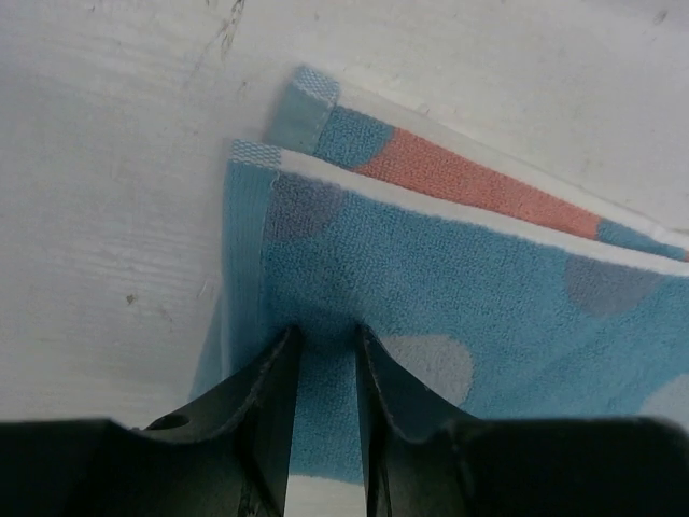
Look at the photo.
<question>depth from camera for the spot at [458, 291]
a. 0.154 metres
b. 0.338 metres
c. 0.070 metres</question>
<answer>a</answer>
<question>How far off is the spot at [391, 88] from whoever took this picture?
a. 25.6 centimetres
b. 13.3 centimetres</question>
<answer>b</answer>
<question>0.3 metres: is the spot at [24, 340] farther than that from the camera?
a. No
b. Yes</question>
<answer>a</answer>
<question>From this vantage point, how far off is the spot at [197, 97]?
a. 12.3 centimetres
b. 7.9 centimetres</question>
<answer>a</answer>
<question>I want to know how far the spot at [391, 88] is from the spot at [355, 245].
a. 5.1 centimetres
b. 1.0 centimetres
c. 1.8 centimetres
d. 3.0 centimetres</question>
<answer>a</answer>
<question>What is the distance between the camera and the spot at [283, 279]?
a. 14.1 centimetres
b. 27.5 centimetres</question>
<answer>a</answer>
